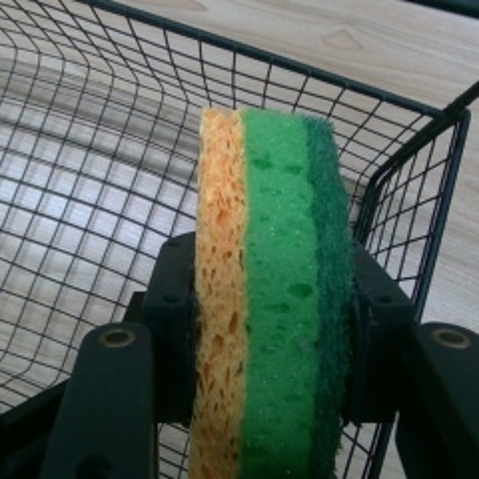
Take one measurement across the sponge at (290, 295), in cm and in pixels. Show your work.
Physical size ≈ 2.9 cm
Opposite edges: (195, 292), (353, 297)
Size in the image = √((353 − 195)² + (297 − 292)²) = 158 px
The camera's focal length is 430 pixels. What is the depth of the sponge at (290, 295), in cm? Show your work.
Depth = focal length × physical size ÷ size in the image = 430 × 2.9 ÷ 158 = 7.9 cm
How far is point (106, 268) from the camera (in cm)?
20.1
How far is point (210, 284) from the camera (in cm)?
7.8
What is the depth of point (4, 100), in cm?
21.7
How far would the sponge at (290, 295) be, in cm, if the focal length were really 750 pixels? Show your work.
Depth = focal length × physical size ÷ size in the image = 750 × 2.9 ÷ 158 = 13.8 cm
